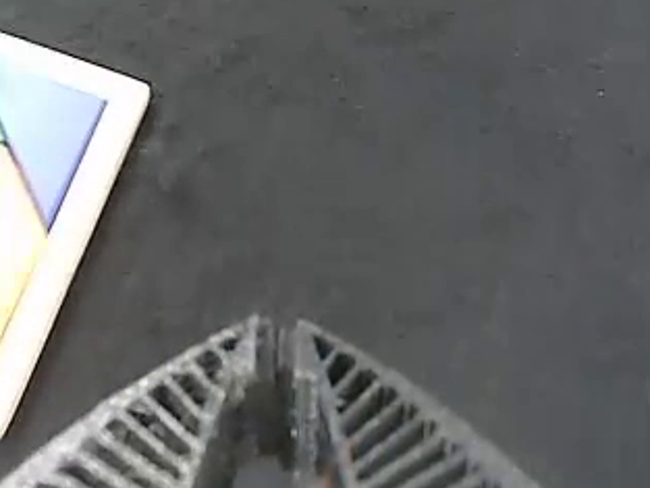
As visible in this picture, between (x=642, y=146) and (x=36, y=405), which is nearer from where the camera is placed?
(x=36, y=405)

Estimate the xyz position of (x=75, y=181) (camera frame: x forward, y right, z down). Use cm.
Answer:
(30.0, -7.9, -2.0)

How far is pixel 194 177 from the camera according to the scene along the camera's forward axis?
1.007 feet

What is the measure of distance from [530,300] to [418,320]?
39 mm

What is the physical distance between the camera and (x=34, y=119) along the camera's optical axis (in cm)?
30.4

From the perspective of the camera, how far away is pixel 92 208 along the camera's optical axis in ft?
0.978

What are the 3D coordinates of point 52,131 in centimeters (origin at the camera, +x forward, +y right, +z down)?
(30.4, -8.7, -3.6)

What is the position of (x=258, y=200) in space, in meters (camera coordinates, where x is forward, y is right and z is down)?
(0.307, -0.022, -0.014)

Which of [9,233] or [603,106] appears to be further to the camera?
[603,106]

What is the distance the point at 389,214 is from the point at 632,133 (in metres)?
0.097

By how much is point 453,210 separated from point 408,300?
0.117 feet

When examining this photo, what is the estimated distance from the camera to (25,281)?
28.8 centimetres

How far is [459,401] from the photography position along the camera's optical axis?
29.6 cm

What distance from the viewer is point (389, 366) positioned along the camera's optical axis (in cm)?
29.6

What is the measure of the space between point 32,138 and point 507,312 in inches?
6.43

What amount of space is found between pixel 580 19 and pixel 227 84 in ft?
0.443

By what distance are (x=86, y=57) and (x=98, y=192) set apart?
4.9 cm

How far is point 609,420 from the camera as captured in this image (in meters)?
0.300

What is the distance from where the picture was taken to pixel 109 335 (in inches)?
11.38

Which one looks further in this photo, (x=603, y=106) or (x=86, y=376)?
(x=603, y=106)

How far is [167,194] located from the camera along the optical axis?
0.304 m
